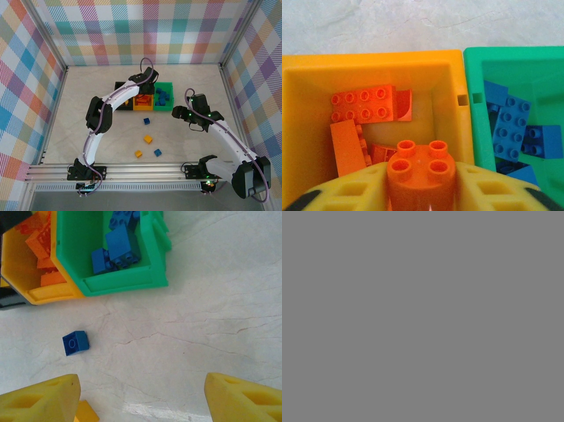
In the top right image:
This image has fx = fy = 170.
Query: The distance from the gripper fingertips to the round orange lego at (419, 169) is what?
Result: 0.7 inches.
Query: To line the hand up with the orange-yellow container at (370, 59), how far left or right, and how far up or down?
Options: 1.3 inches right, 2.0 inches down | 1.3 inches right, 2.0 inches up | 1.3 inches left, 2.0 inches up | 1.3 inches left, 2.0 inches down
Result: 1.3 inches left, 2.0 inches up
Query: how far left right up down to get on the green container at (511, 53)
Options: 2.4 inches right, 2.1 inches up | 2.4 inches left, 2.1 inches down | 2.4 inches right, 2.1 inches down | 2.4 inches left, 2.1 inches up
Result: 2.4 inches right, 2.1 inches up
Query: From the tips of the fingers, how far forward along the approach axis is the orange-yellow container at (370, 59)?
Options: 10.9 inches | 3.2 inches | 5.9 inches | 1.7 inches
Result: 1.7 inches
